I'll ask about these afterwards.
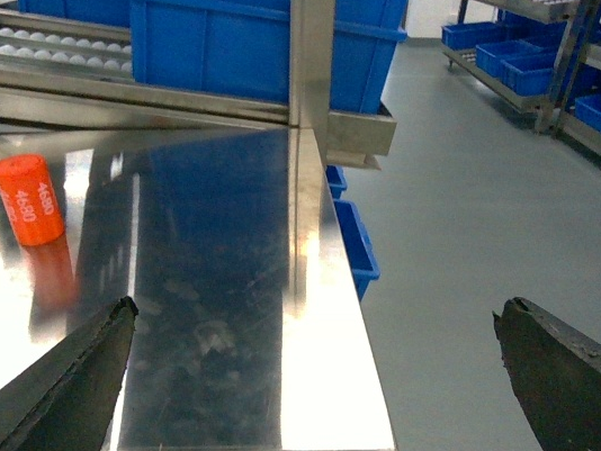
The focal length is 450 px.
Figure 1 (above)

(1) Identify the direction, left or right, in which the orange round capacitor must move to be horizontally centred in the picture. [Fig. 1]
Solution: right
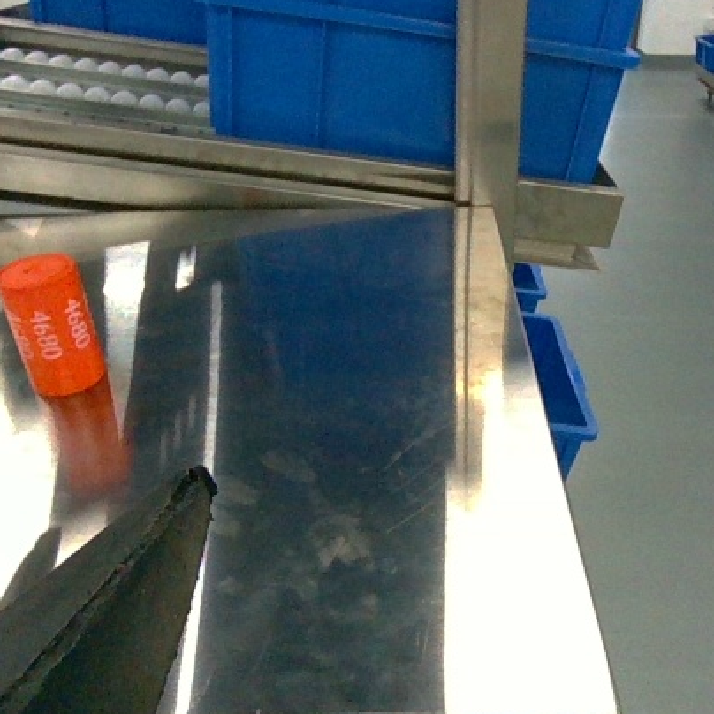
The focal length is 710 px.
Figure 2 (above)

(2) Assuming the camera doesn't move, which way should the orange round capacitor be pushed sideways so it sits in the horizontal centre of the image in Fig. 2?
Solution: right
